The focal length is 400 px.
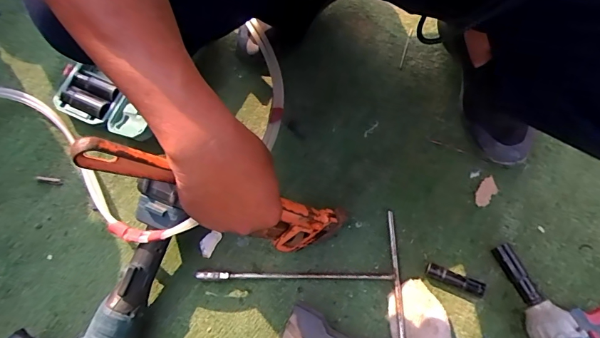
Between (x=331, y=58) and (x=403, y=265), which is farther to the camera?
(x=331, y=58)

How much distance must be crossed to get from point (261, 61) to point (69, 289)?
46.4 cm

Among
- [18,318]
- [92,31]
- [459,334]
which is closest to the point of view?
[92,31]

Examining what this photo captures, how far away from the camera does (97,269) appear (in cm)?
61.0

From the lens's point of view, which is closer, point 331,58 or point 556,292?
point 556,292

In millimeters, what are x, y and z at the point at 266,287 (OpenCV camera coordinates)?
(-48, 168, 571)

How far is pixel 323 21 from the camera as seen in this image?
72.7 centimetres

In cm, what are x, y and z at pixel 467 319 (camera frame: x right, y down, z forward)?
(22.6, 20.3, 54.2)

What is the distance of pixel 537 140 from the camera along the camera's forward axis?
0.616m

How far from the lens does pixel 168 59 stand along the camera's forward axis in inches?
12.36

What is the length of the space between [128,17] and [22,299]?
0.528 m

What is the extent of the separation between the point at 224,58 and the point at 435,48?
1.201ft

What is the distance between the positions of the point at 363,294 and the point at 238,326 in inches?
7.06

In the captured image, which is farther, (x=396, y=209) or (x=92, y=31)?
(x=396, y=209)

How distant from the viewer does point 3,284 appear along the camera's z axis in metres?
0.618

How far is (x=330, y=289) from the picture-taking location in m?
0.566

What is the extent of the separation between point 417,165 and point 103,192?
493mm

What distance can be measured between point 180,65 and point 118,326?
0.368 meters

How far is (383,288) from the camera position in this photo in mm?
562

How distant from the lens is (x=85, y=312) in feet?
1.951

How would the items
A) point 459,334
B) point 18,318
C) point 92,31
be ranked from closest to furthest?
point 92,31
point 459,334
point 18,318

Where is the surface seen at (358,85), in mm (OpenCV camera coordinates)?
(99, -140, 675)

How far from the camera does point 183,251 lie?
1.971 feet
